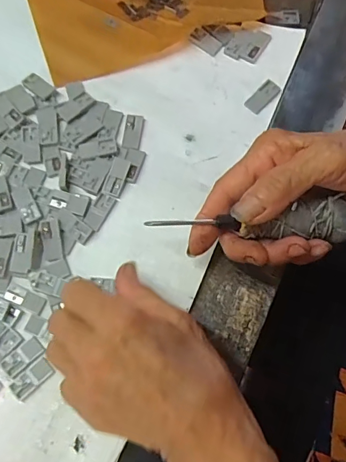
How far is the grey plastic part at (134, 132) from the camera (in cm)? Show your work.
Endpoints: (136, 115), (129, 149)
Physical size ≈ 2.6 cm
Apparent size = √((136 - 129)² + (149 - 115)²) = 35 px
Focal length ≈ 420 px
Distance from the camera = focal length × physical size / apparent size = 420 × 2.6 / 35 = 31.2 cm
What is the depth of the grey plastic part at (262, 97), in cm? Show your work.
Endpoints: (249, 110), (276, 83)
Physical size ≈ 3.0 cm
Apparent size = √((276 - 249)² + (110 - 83)²) = 38 px
Distance from the camera = focal length × physical size / apparent size = 420 × 3.0 / 38 = 33.2 cm
